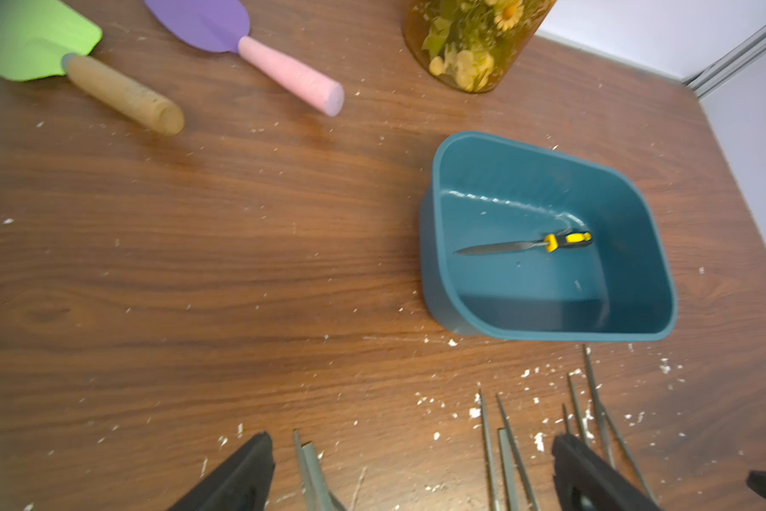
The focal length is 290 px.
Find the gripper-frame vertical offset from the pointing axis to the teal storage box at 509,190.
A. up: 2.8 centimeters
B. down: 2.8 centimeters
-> A
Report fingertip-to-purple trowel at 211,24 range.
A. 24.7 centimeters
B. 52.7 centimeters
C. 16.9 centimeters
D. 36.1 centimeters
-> D
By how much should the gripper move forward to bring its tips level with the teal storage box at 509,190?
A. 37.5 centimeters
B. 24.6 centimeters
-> B
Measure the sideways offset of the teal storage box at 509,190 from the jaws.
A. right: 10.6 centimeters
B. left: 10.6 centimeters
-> A
